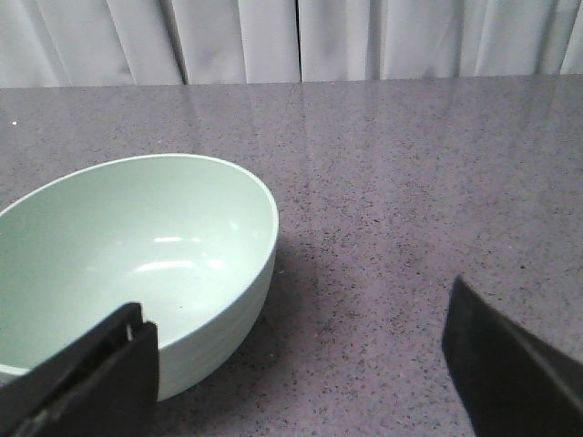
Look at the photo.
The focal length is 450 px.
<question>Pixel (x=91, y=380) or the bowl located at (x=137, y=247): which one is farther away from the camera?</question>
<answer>The bowl located at (x=137, y=247).</answer>
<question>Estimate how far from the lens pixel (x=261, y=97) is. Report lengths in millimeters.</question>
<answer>Roughly 691 mm.</answer>
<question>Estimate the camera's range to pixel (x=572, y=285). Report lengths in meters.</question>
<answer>Roughly 0.349 m.</answer>
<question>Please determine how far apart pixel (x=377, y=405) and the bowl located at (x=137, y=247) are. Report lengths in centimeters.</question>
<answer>Roughly 22.3 cm.</answer>
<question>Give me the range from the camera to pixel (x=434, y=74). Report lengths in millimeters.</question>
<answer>Roughly 701 mm.</answer>
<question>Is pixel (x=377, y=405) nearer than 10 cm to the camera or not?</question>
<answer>No.</answer>
